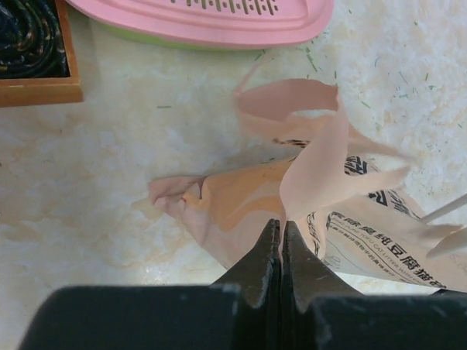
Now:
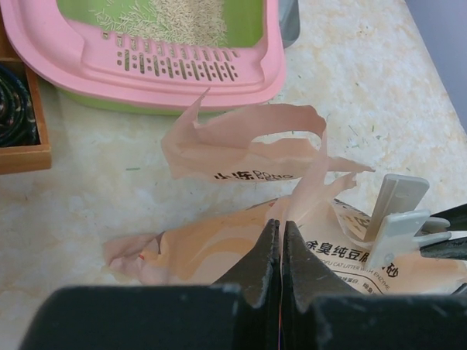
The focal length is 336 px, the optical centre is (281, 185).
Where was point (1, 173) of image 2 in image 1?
[36, 103]
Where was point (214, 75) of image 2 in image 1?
[251, 7]
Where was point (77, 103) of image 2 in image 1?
[108, 32]
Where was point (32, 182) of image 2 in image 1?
[66, 114]
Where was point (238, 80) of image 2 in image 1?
[278, 14]
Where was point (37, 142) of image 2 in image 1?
[67, 73]
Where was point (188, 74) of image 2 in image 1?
[223, 5]
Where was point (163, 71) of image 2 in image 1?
[195, 1]
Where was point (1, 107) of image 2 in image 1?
[30, 35]
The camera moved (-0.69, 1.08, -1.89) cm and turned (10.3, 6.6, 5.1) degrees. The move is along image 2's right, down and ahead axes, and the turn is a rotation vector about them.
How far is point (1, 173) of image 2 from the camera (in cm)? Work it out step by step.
In image 1: (36, 103)
Lens distortion: too large to triangulate
Depth by eye ≈ 30.2 cm
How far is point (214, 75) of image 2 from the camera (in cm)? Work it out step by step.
In image 1: (251, 7)
Lens distortion: small
With the camera's turn undone = (251, 7) rotated by (-10.3, -6.6, -5.1) degrees = (203, 81)
Disparity in x = 203 - 214 = -11 px
Pixels from centre = 203 - 281 = -78 px
Depth = (focal length · move right - pixels from centre · move ahead) / disparity = (336 · (-0.69) - (-78) · (-1.89)) / (-11) = (-231.84 - 147.42) / (-11) = -379.26 / (-11) = 34.5 cm
